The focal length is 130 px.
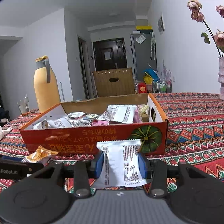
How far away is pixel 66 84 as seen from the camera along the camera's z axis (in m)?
2.792

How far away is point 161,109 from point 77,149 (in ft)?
0.603

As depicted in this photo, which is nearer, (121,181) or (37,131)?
(121,181)

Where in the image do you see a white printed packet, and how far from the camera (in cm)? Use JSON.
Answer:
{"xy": [122, 164], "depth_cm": 13.1}

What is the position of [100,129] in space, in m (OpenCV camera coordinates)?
(-0.020, 0.029, 0.211)

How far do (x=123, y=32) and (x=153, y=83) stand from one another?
322.5 cm

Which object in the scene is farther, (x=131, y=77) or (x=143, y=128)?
(x=131, y=77)

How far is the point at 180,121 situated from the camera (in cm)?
33.4

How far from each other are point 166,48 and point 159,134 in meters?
2.186

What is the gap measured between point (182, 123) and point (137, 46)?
2.947m

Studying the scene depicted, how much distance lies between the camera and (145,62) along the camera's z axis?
2.860 meters

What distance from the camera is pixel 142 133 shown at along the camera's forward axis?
0.205 meters

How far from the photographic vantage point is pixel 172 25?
135.3cm

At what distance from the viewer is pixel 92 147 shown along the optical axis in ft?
0.754

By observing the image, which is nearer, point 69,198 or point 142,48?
point 69,198

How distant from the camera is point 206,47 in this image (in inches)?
29.69

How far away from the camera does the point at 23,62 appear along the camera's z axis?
265.7 cm

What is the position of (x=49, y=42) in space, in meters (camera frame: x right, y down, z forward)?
(-1.491, -1.690, 2.468)
